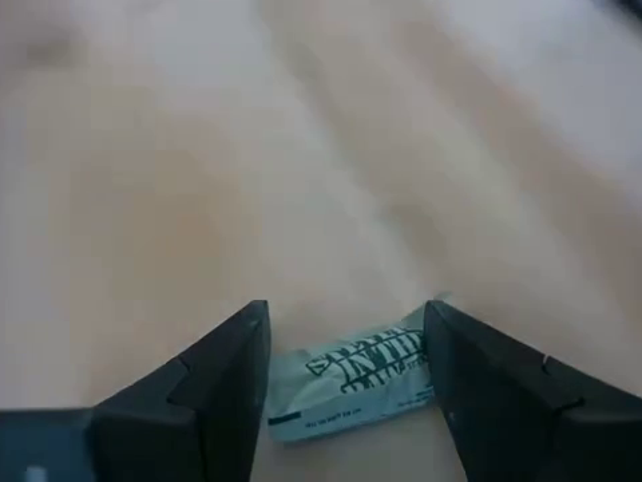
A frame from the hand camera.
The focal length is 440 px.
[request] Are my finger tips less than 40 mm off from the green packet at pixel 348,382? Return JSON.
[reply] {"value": true}
